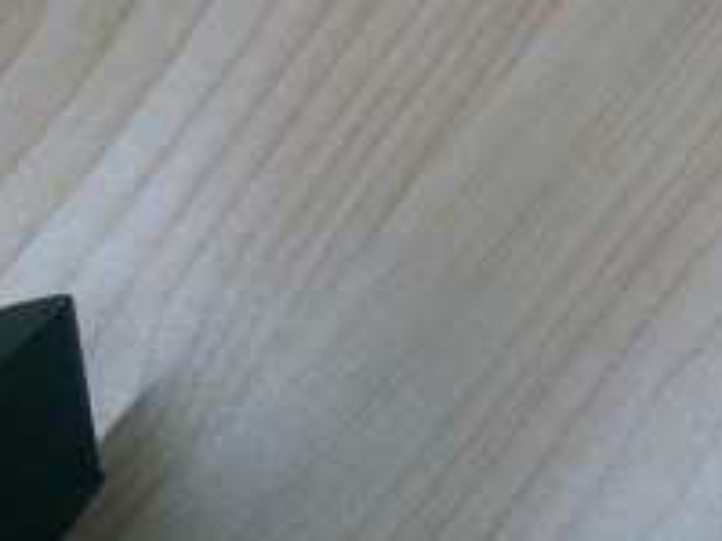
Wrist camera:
Work out how far the spot at 491,136 is from the camera's viewpoint. Answer: 11.6cm
What's the range from the camera to the spot at 683,539? Answer: 8.9cm
What's the straight distance from the spot at 161,375 over to the spot at 110,513? Answer: 1.8cm
How far back from the lens is the spot at 161,375? Answer: 10.2cm
Find the depth of the spot at 306,535. Answer: 9.2cm
